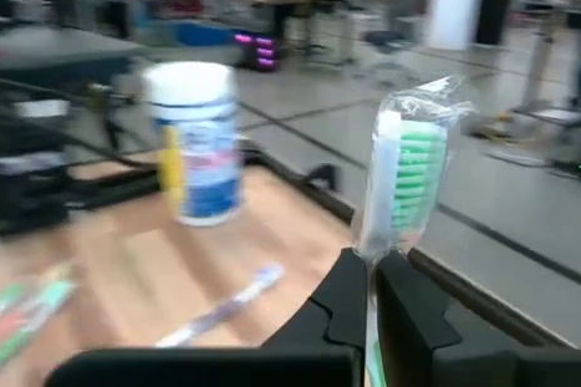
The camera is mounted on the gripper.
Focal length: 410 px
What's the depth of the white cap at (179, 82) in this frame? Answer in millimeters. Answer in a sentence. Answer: From where the picture was taken, the white cap at (179, 82) is about 492 mm away.
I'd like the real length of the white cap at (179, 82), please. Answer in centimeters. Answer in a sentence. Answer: At full length, the white cap at (179, 82) measures close to 10.8 cm.
